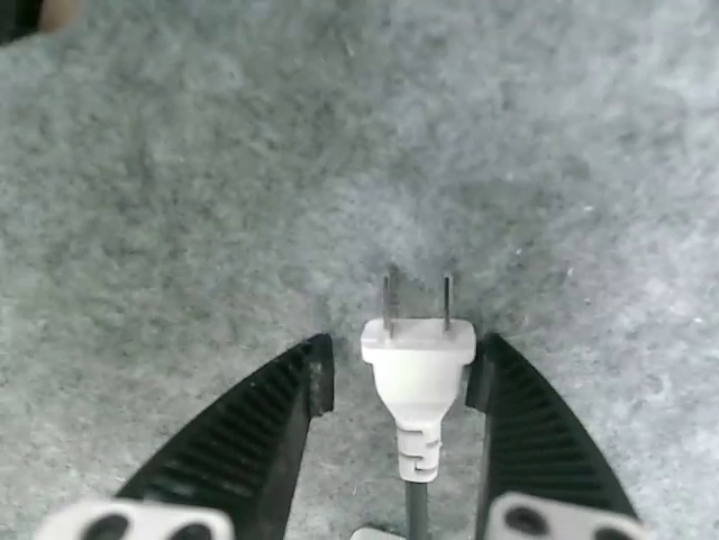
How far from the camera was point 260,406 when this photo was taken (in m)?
0.10

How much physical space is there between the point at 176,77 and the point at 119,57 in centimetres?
1.1

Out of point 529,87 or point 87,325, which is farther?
point 87,325

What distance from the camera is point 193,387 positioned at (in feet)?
0.42

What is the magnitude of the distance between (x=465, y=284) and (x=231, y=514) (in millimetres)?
61

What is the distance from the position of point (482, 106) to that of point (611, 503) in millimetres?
69

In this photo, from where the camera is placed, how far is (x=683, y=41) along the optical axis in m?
0.08

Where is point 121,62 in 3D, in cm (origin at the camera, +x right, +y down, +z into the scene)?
(-4.5, -3.8, 9.2)

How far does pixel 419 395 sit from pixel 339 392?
0.02 metres

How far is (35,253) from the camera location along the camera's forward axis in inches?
4.42

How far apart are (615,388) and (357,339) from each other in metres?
0.06

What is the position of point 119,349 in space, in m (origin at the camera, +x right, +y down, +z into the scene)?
(-0.060, 0.019, 0.123)

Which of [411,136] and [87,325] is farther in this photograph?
[87,325]

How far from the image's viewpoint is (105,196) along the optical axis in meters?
0.10

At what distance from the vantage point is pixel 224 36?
8.9cm

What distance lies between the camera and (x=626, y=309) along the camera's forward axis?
0.347 ft

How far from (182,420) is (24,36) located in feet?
0.30

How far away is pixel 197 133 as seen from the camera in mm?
96

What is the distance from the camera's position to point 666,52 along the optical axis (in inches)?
3.24

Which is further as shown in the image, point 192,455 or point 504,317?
point 504,317

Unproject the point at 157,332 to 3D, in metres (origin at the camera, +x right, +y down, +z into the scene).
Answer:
(-0.050, 0.014, 0.120)
